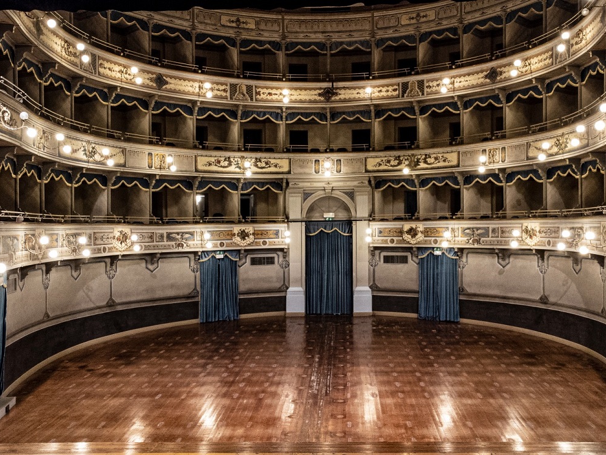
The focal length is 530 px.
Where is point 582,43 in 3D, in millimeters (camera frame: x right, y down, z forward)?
(9178, -6032, 17035)

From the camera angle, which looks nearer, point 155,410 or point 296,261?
point 155,410

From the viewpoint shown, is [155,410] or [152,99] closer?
[155,410]

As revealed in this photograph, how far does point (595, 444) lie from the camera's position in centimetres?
640

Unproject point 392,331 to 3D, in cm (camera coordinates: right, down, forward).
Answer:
(365, 428, 2145)

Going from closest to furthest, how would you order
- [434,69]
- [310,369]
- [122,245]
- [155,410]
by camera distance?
[155,410], [310,369], [122,245], [434,69]

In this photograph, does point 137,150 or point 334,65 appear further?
point 334,65

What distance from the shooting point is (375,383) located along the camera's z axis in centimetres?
1488

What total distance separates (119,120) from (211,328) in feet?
32.3

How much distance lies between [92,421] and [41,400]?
2.46 m

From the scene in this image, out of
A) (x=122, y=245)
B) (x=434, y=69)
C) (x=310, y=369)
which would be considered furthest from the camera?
(x=434, y=69)

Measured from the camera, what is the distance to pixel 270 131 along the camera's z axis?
2584 centimetres

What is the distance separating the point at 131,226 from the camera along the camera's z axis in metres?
20.4

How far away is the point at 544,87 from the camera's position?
20095mm

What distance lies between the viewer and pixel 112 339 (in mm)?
20778

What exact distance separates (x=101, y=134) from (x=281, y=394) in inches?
518

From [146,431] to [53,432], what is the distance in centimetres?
205

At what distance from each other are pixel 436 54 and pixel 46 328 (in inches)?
791

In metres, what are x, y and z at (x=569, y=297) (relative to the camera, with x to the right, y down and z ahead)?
(9.76, 2.57, 19.04)

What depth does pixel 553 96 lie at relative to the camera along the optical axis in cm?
2063

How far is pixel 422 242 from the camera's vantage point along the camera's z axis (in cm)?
2325

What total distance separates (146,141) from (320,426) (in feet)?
49.7

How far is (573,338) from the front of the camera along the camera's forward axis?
18570mm
